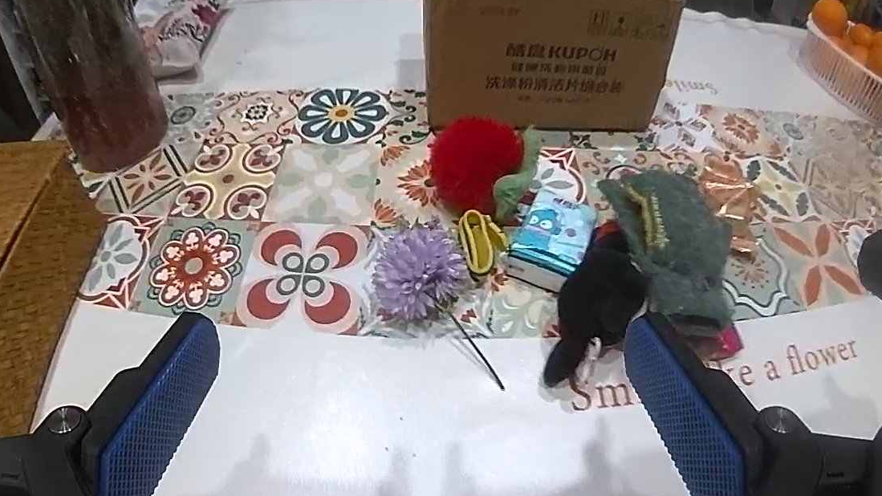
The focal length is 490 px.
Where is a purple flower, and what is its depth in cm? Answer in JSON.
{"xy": [420, 270], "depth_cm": 29.5}
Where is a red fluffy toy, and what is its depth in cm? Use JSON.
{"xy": [476, 161], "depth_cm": 35.7}
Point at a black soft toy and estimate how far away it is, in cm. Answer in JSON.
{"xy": [596, 298], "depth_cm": 27.3}
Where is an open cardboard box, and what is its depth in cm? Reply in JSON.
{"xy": [548, 33], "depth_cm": 39.7}
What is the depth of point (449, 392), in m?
0.29
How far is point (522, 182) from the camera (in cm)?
35.4
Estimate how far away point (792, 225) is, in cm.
37.9
